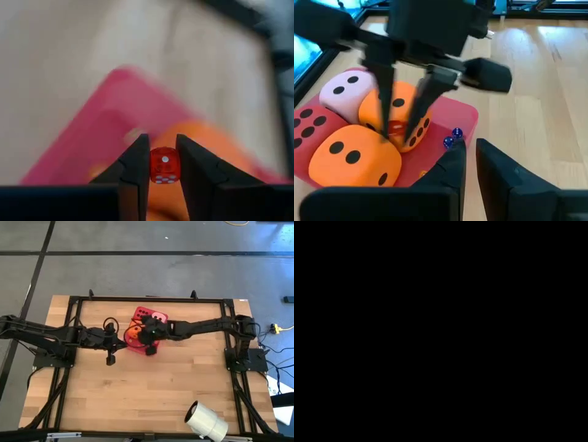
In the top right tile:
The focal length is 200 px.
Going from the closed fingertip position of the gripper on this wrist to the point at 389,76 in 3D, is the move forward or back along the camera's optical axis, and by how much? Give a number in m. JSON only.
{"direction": "forward", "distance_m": 0.084}

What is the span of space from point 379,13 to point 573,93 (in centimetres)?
57.0

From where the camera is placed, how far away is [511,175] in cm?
6.4

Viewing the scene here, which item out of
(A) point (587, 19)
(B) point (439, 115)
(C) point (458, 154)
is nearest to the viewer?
(C) point (458, 154)

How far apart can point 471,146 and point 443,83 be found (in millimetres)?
158

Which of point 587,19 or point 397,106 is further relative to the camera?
point 587,19

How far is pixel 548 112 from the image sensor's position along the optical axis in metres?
0.347

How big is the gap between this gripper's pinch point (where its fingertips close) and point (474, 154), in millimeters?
214

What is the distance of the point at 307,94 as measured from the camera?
1.375ft

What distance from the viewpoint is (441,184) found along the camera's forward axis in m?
0.060

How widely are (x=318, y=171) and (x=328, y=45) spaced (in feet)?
0.442

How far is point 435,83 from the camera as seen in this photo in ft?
0.637

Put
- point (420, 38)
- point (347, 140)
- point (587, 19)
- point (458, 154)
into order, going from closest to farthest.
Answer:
point (458, 154), point (420, 38), point (347, 140), point (587, 19)

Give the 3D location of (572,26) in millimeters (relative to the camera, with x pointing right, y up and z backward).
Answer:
(352, 226, -513)

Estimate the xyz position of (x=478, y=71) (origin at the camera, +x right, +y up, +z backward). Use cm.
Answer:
(3.9, 4.0, -20.3)

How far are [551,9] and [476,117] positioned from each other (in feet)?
1.384

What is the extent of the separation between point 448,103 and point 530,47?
0.879ft

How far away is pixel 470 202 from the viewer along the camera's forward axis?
0.875 feet

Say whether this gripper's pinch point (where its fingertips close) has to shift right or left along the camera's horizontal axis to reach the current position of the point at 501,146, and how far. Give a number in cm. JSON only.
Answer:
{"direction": "right", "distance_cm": 8.3}

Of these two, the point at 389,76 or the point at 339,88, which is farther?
the point at 339,88

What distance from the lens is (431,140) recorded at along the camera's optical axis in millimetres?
323

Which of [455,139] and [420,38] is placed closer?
[420,38]

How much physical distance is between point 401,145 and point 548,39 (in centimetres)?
44.7

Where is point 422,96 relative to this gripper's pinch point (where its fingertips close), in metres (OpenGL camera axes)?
(-0.033, 0.034, -0.093)

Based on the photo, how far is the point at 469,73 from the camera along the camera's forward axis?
0.209 metres

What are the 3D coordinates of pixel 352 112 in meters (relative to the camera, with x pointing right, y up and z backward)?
(-0.123, -0.003, -0.281)

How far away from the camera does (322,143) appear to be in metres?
0.239
